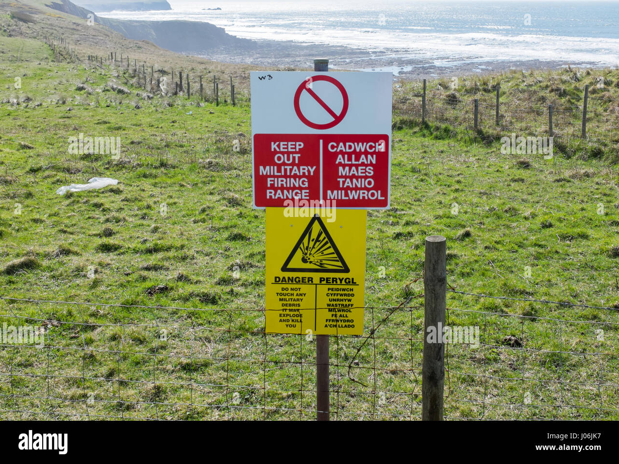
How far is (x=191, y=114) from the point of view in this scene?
84.2 feet

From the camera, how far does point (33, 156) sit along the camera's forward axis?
16614 mm

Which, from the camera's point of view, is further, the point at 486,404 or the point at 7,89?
the point at 7,89

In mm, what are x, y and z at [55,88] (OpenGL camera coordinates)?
(-16697, 9467, -32071)

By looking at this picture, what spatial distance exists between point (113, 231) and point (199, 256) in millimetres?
2553

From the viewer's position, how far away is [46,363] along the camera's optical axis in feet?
21.1

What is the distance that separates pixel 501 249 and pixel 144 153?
41.4ft

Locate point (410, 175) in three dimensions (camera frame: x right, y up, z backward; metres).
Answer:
(3.32, 1.85, -15.96)

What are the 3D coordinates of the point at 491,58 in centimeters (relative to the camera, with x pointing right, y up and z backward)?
(2791, 2668, -7474)

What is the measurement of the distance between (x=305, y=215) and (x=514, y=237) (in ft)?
27.2

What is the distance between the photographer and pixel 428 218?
12.2 metres

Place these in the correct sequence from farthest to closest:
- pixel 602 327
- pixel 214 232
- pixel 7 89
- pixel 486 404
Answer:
pixel 7 89
pixel 214 232
pixel 602 327
pixel 486 404

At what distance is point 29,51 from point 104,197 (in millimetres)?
45933

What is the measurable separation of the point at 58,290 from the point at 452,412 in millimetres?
6743

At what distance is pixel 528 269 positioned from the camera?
9.41 metres

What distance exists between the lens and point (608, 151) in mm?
16292

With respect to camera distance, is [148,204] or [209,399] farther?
[148,204]

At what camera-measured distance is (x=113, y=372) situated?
20.9ft

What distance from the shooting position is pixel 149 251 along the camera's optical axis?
407 inches

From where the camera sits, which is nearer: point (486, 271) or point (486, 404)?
point (486, 404)

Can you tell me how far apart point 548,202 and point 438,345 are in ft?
36.0

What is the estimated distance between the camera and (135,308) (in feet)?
26.1
